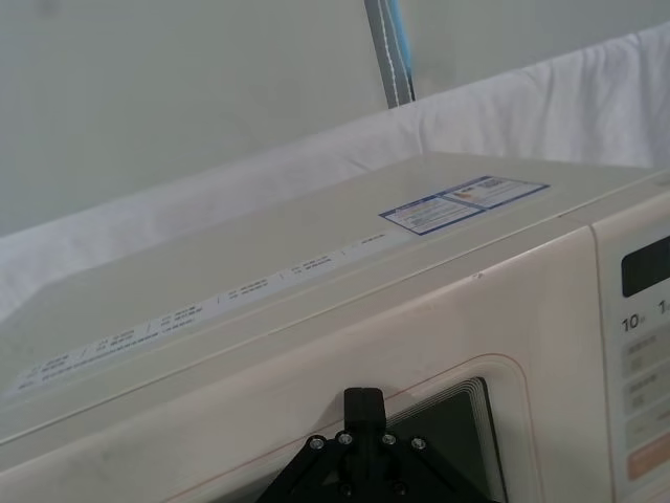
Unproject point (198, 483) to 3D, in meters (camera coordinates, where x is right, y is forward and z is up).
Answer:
(-0.055, 0.162, -0.091)

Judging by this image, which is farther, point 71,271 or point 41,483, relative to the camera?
point 71,271

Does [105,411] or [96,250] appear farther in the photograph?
[96,250]

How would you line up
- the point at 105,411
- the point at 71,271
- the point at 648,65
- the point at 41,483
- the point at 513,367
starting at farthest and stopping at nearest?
the point at 648,65
the point at 71,271
the point at 513,367
the point at 105,411
the point at 41,483

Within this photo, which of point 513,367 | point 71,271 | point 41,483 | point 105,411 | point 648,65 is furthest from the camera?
point 648,65

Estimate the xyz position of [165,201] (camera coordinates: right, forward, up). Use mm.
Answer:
(-196, 472, 58)

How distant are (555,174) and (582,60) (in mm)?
438

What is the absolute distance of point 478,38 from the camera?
0.798 m

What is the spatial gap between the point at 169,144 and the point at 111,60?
5.88 inches

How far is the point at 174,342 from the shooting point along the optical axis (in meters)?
0.199

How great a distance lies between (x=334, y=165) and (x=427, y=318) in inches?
14.26

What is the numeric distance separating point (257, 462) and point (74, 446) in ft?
0.219

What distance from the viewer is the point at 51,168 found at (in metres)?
0.661

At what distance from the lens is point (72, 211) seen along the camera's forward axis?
2.231 ft

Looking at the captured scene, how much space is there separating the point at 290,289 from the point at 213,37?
617 millimetres

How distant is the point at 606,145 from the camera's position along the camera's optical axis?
2.054 feet

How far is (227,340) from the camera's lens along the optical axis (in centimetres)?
18.7

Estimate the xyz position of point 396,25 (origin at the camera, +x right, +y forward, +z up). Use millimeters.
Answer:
(103, 727, 400)

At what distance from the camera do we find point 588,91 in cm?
60.4

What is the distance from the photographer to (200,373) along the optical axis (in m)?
0.174

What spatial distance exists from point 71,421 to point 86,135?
2.086 feet

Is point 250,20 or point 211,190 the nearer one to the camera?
point 211,190

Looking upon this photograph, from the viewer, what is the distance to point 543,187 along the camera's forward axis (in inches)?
10.47
